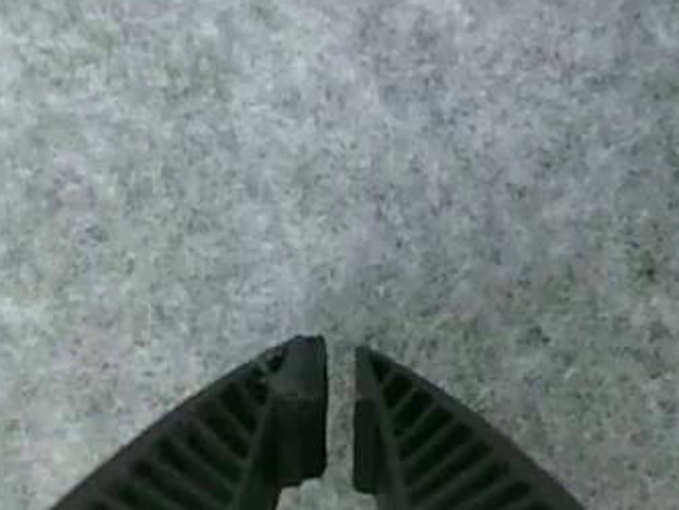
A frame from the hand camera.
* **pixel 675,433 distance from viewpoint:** 140 mm
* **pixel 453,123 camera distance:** 144 mm
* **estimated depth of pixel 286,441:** 116 mm
